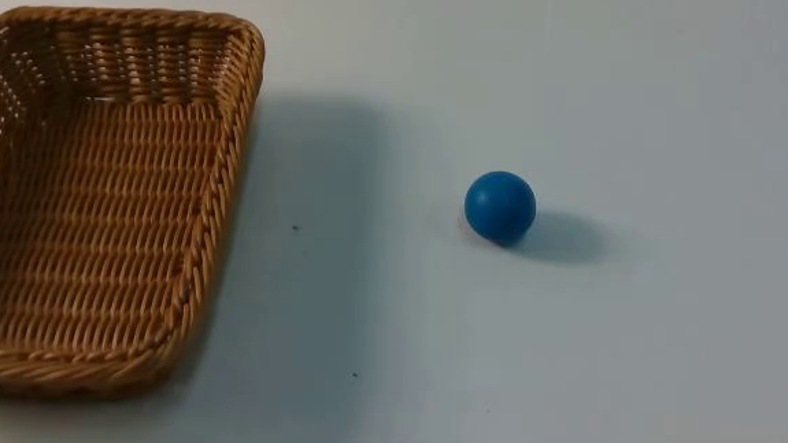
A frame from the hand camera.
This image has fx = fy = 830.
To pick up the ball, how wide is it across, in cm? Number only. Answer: 4.5
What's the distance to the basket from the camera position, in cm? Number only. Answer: 48.4
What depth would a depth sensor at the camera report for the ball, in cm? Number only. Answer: 50.0
